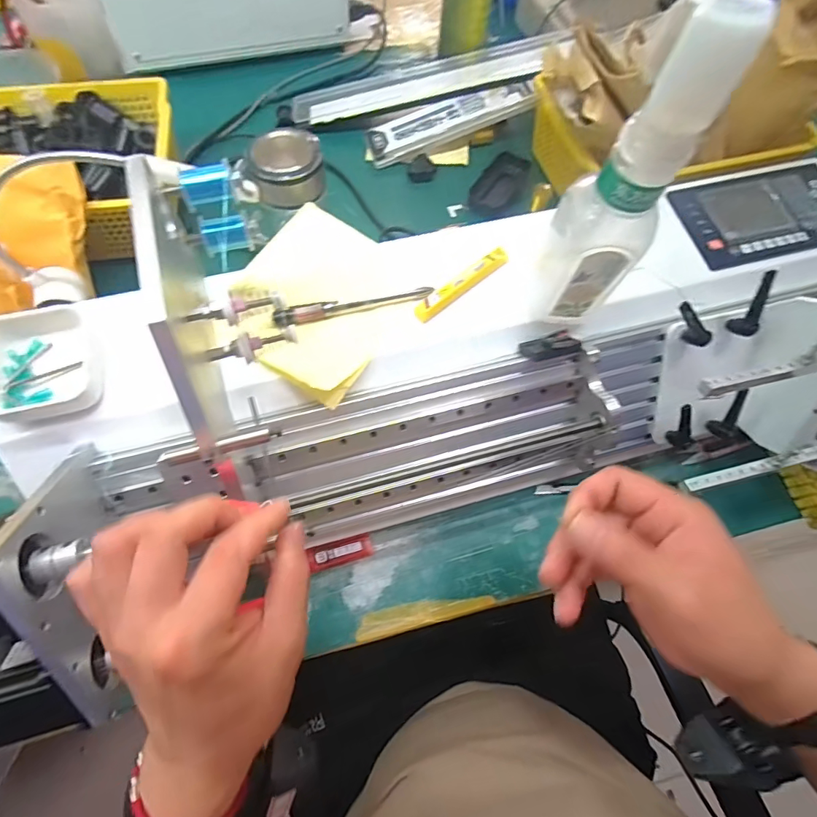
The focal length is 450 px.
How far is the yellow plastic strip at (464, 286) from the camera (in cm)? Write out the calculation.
Edge pixels: (416, 317), (505, 250)
True size across the view ≈ 9.6 cm
Size in pixels = √((505 - 416)² + (317 - 250)²) = 111 px
Distance = focal length · true size / size in pixels = 450 · 9.6 / 111 = 38.9 cm
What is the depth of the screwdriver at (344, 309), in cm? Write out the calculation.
Edge pixels: (272, 318), (430, 294)
True size across the view ≈ 13.3 cm
Size in pixels = √((430 - 272)² + (318 - 294)²) = 160 px
Distance = focal length · true size / size in pixels = 450 · 13.3 / 160 = 37.4 cm
